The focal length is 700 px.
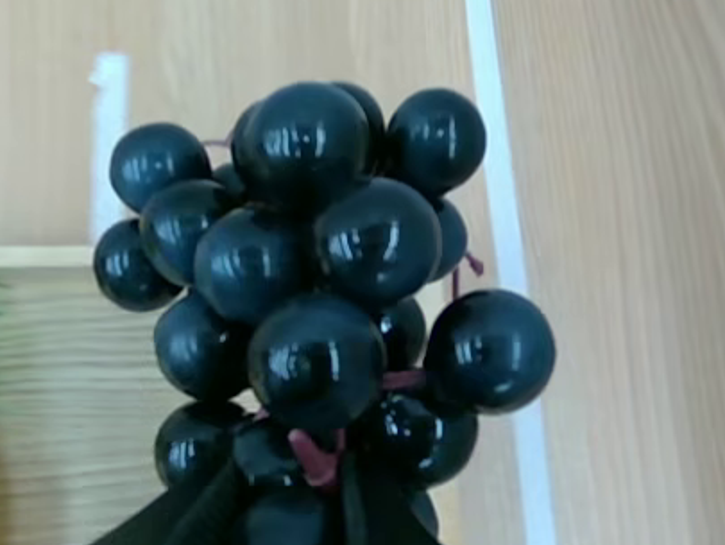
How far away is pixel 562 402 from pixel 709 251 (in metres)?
0.098

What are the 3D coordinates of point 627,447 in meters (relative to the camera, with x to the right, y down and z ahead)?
(0.108, 0.071, 0.278)

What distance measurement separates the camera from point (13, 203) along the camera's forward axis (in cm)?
28.3

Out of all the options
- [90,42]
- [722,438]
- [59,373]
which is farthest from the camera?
[90,42]

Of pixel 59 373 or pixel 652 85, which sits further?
pixel 652 85

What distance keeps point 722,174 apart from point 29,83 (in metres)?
0.308

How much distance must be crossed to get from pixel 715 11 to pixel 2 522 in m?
0.381

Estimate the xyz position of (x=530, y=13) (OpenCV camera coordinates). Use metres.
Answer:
(0.079, -0.122, 0.327)

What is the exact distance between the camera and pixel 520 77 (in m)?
0.318

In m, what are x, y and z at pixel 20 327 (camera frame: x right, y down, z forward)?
(-0.129, 0.021, 0.262)

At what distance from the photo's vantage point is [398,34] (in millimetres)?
318

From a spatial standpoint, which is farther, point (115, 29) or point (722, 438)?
point (115, 29)

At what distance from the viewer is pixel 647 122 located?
0.317m

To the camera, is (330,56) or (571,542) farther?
(330,56)

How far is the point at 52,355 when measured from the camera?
260 millimetres

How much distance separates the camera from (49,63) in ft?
0.986

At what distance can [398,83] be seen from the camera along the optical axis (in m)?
0.312

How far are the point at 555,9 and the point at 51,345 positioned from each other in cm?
26.7

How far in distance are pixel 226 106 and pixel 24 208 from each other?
93mm

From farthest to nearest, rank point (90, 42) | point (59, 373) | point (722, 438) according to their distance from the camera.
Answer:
point (90, 42) → point (722, 438) → point (59, 373)

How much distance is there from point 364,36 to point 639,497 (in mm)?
230

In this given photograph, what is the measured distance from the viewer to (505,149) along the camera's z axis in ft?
1.010

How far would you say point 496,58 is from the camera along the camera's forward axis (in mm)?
320
